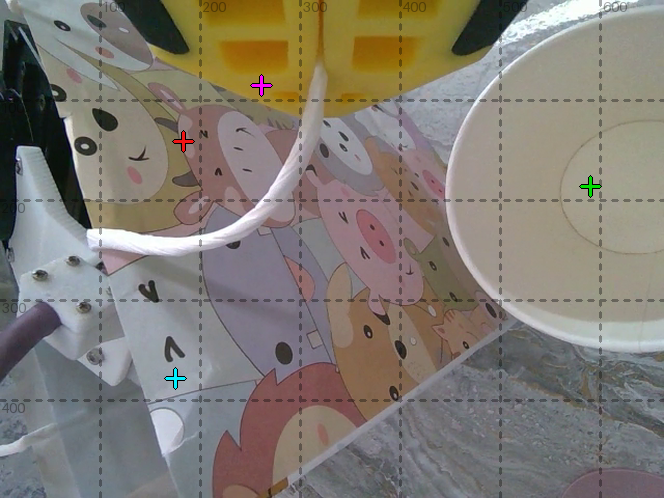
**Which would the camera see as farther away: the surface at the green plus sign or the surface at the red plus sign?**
surface at the green plus sign

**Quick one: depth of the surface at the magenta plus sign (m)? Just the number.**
0.073

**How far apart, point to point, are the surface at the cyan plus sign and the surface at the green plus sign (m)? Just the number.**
0.204

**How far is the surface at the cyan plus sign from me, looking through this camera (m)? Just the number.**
0.085

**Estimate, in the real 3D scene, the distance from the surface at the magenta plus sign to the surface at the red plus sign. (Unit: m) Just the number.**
0.069

